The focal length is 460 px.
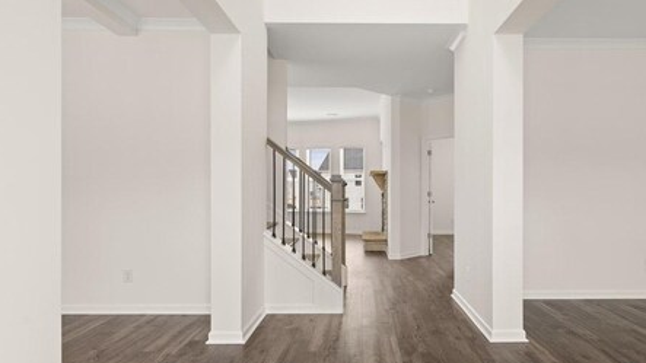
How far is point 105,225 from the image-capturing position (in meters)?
4.67

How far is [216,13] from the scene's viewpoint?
3307 millimetres

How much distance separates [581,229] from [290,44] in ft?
12.3

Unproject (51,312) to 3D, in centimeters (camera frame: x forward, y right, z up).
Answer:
(155, -85, -41)

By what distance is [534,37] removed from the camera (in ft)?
15.5

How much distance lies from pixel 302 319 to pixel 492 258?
1785mm

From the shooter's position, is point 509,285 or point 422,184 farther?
point 422,184

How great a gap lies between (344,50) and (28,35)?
13.3ft

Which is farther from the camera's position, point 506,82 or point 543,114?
point 543,114

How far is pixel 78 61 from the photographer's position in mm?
4735

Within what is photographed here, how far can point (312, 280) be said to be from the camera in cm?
448

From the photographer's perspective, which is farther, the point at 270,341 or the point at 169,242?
the point at 169,242

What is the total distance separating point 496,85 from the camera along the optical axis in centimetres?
354

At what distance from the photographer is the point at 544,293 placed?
482 cm

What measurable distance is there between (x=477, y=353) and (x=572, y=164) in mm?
2655

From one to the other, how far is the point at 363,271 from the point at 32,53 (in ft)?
18.5

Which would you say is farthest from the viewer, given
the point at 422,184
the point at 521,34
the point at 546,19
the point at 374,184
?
the point at 374,184

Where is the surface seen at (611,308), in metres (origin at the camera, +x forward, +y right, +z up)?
(4.38, 2.89, -1.27)

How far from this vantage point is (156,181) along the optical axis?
464 centimetres

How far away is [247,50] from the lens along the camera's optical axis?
389 cm

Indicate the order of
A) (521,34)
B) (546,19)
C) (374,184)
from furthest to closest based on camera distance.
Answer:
(374,184)
(546,19)
(521,34)

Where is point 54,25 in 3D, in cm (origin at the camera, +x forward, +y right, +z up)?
(154, -83, 49)

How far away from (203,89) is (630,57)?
4483mm
